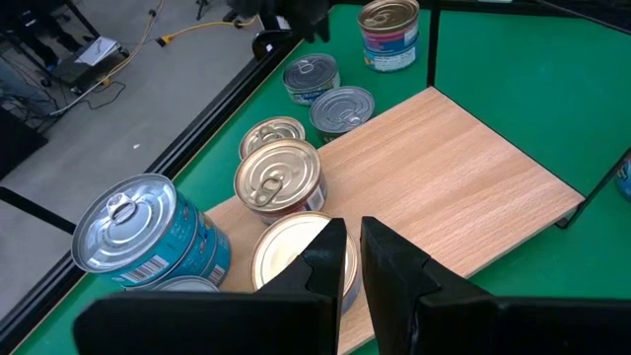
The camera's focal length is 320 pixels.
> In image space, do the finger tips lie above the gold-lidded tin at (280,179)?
no
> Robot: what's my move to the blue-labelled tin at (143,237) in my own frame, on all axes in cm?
left: 13.5 cm, then down: 6.0 cm, then forward: 10.2 cm
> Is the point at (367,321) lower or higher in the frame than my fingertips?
lower
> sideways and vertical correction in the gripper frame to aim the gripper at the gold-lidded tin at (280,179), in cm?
left: 4.5 cm, then down: 4.4 cm
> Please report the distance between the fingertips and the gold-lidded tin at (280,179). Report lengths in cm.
18.8 cm
